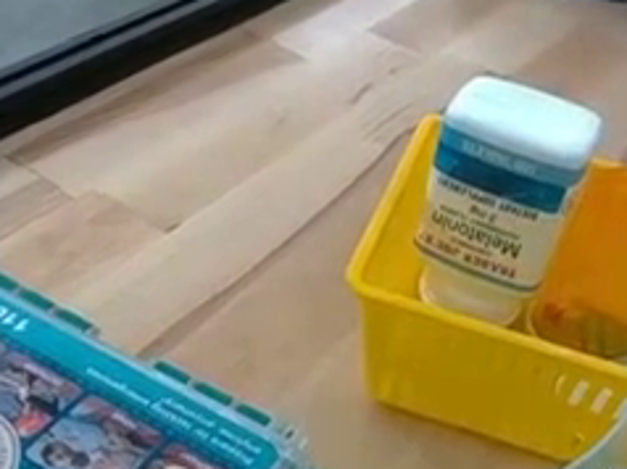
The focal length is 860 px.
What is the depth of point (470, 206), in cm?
28.0
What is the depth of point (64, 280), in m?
0.313
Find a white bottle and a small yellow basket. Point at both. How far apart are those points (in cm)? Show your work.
White bottle: pixel (520, 135), depth ≈ 26.3 cm
Small yellow basket: pixel (467, 372), depth ≈ 26.2 cm
Offset in the image plane ≈ 7.5 cm
Depth offset = 26.3 - 26.2 = 0.1 cm
Straight-line distance = sqrt(offset in the image plane^2 + depth offset^2) = sqrt(7.5^2 + 0.1^2) = 7.5 cm
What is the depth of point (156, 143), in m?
0.382
